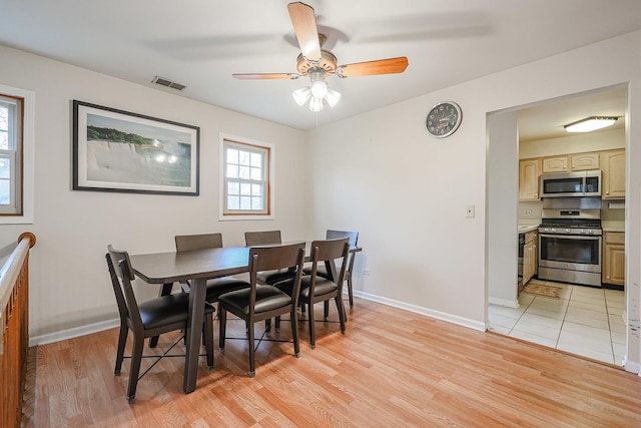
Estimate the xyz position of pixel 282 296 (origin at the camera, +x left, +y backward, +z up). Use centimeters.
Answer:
(29, -220, -64)

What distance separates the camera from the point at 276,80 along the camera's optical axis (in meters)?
2.76

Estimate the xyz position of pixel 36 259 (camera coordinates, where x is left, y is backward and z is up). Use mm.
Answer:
(2344, -2322, -372)

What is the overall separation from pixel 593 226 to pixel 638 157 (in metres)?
3.29

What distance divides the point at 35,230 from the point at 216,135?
1.92 metres

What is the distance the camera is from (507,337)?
101 inches

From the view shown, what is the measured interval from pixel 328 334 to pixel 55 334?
2.35 metres

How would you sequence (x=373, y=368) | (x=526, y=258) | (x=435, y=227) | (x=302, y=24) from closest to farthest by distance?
1. (x=302, y=24)
2. (x=373, y=368)
3. (x=435, y=227)
4. (x=526, y=258)

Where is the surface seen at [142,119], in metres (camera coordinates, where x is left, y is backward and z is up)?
(1.81, -2.87, 0.96)

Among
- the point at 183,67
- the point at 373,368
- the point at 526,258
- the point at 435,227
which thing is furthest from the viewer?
the point at 526,258

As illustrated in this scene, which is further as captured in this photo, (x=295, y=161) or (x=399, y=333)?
(x=295, y=161)

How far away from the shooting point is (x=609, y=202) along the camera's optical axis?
4.42 m

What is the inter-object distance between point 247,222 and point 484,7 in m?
3.20

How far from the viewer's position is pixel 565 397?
1.74 m

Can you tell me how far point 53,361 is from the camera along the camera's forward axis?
6.86 feet

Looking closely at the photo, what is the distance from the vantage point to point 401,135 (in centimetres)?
330

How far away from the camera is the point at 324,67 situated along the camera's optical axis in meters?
2.10

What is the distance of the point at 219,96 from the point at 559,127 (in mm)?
4773

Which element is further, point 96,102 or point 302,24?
point 96,102

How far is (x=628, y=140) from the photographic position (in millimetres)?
2021

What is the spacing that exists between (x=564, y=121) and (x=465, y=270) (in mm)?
2873

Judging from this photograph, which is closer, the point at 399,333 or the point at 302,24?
the point at 302,24

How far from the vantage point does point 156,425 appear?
4.88 feet
